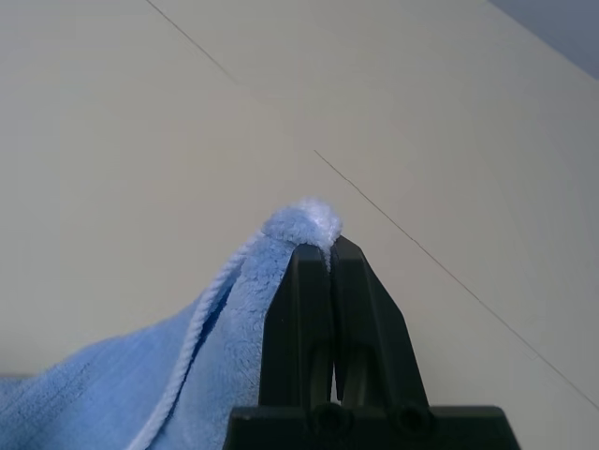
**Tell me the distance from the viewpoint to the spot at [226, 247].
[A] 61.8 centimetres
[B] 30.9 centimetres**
[B]

